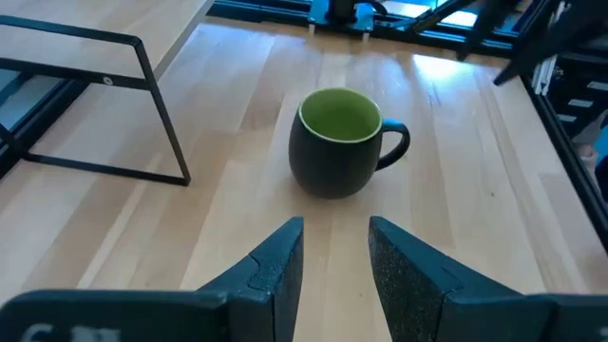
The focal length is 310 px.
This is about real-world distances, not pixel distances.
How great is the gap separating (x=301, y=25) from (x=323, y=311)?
541 millimetres

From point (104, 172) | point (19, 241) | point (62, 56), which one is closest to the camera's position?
point (62, 56)

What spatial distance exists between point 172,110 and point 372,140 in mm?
303

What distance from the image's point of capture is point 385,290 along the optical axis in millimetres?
88

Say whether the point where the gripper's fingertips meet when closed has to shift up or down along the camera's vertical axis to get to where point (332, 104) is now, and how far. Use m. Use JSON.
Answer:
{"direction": "up", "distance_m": 0.097}

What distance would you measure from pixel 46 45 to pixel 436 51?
24.01 inches

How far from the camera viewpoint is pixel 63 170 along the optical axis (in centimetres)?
36.6

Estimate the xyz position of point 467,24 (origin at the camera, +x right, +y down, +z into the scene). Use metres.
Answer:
(0.349, -0.324, 0.659)

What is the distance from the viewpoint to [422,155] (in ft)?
1.425

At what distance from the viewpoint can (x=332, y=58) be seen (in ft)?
1.846

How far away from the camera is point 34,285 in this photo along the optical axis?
286 millimetres

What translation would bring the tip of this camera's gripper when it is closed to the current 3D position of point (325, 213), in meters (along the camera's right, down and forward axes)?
(0.012, 0.027, 0.253)

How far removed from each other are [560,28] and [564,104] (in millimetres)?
595

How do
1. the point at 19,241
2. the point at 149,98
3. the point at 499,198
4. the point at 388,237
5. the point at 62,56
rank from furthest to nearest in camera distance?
1. the point at 149,98
2. the point at 499,198
3. the point at 19,241
4. the point at 62,56
5. the point at 388,237

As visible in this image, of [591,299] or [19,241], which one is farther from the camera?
[19,241]

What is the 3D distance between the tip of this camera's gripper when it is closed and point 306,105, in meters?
0.234

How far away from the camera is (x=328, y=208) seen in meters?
0.367

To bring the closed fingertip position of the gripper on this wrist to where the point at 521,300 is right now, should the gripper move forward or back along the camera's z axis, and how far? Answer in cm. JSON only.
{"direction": "back", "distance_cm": 7.0}

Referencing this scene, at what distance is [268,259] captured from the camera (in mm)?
71

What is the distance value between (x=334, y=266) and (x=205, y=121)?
27.1 cm

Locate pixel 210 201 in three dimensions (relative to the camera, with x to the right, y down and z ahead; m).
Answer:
(-0.112, 0.032, 0.358)

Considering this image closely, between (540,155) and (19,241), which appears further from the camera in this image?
(540,155)

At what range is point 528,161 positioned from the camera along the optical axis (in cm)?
44.6

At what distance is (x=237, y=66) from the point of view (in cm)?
52.2

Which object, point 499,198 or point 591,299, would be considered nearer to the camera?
point 591,299

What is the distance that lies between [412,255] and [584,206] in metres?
0.485

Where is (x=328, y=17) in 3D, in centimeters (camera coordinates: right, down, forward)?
(4.2, -30.9, 60.4)
